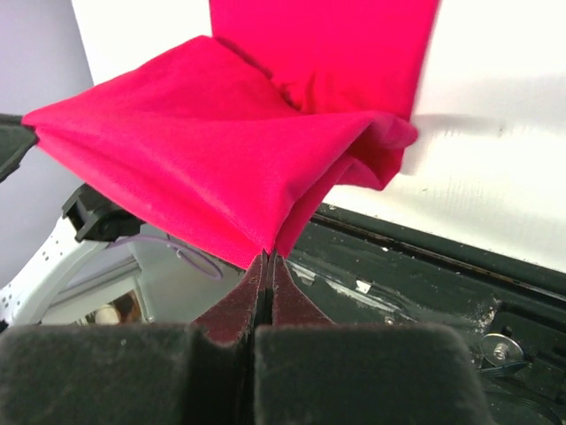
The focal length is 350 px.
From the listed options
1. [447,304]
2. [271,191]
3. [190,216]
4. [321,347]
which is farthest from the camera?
[447,304]

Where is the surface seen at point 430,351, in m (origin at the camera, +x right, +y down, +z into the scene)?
(0.013, 0.013, 0.032)

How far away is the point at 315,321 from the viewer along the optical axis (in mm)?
80

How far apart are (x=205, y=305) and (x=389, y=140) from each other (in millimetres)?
519

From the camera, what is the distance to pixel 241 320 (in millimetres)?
78

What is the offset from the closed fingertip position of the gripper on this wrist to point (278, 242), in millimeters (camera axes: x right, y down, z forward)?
(3, -7, 6)

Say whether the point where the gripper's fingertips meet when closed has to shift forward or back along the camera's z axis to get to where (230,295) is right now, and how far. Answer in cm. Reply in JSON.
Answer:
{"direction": "back", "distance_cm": 5.2}

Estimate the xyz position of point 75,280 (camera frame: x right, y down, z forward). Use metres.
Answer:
(-0.477, 0.150, 0.782)

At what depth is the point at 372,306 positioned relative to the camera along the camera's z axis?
348 mm

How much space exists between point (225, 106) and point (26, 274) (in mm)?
458

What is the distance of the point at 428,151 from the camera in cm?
25.3

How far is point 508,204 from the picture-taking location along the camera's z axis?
228 mm

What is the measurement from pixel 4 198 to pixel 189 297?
41.3 cm

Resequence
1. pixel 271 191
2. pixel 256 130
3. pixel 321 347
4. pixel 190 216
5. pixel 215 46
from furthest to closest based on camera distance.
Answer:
pixel 215 46 → pixel 256 130 → pixel 190 216 → pixel 271 191 → pixel 321 347

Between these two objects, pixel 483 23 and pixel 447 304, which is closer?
pixel 483 23

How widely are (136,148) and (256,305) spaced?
0.543 ft

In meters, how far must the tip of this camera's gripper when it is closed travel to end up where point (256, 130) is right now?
0.10

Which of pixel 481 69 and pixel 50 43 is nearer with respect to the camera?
pixel 481 69

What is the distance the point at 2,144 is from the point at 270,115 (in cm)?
21.6

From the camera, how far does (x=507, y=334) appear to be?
0.25m

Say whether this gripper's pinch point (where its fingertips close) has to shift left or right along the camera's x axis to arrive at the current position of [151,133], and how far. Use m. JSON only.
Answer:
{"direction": "left", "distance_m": 0.079}

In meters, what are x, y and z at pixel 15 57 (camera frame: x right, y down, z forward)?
(-0.495, -0.288, 0.629)

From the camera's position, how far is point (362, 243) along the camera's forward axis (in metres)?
0.33

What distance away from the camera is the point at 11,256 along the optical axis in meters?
0.71

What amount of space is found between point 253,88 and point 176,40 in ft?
0.58

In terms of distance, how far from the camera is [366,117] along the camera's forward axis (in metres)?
0.21

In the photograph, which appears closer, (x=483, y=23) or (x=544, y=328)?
(x=483, y=23)
